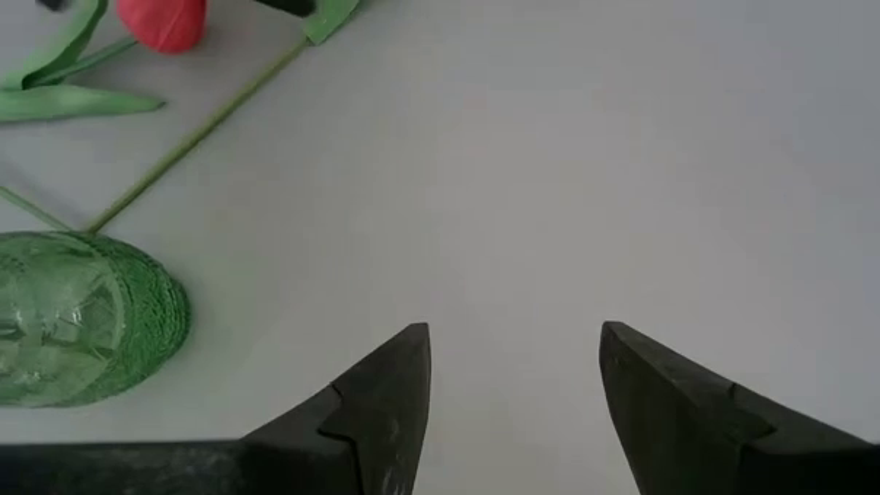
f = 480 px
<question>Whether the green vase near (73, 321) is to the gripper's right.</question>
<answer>no</answer>
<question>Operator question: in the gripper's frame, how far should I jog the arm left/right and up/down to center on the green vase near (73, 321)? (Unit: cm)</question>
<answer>left: 15.6 cm, down: 2.4 cm</answer>
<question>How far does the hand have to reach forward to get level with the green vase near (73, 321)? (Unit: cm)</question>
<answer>around 5.7 cm</answer>
